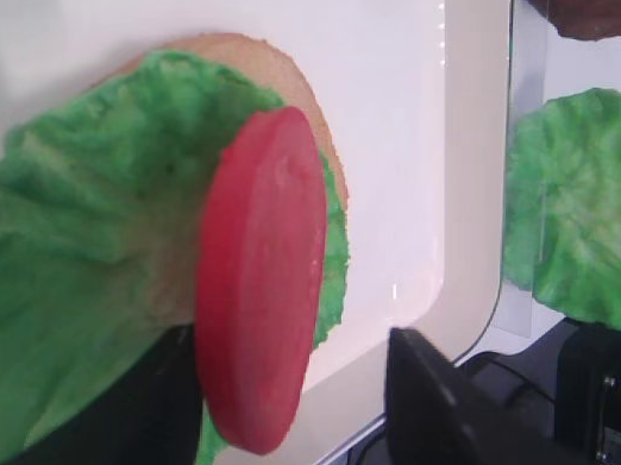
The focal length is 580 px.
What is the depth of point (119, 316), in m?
0.146
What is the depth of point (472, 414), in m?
0.083
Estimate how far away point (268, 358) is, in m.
0.123
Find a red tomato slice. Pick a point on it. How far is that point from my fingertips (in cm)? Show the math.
Where the fingertips would meet: pixel (296, 349), depth ≈ 12.1 cm
Red tomato slice: pixel (264, 214), depth ≈ 11.4 cm
Ahead = object depth − fingertip depth = 11.4 − 12.1 = -0.7 cm
Right of the fingertips ≈ -0.6 cm
Down from the fingertips ≈ -2.8 cm
Straight-line distance = √(ahead² + right² + down²) = √((-0.7)² + (-0.6)² + (-2.8)²) = 2.9 cm
